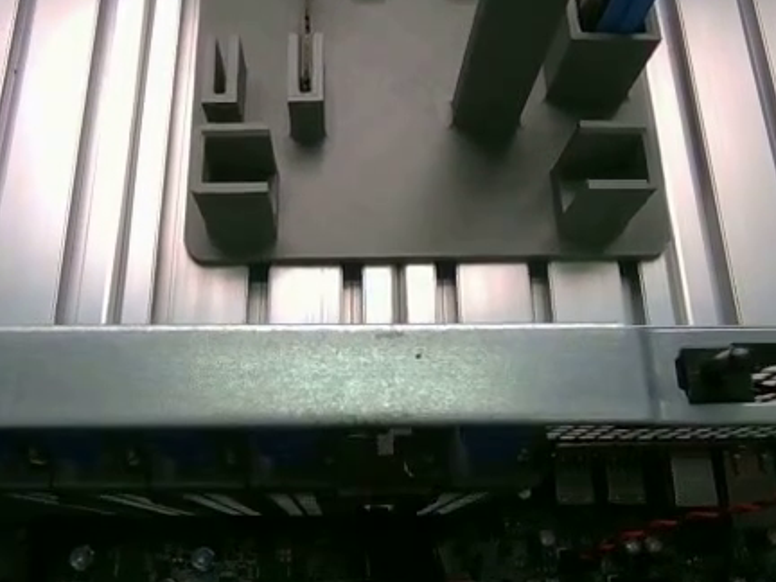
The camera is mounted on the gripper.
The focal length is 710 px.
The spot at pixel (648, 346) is 0.17 m above the table.
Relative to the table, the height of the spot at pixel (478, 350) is 0.17 m.
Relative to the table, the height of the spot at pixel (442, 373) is 0.17 m.
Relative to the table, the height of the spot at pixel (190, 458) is 0.13 m.
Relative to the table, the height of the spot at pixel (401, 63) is 0.00 m.
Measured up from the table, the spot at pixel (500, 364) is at 0.17 m.
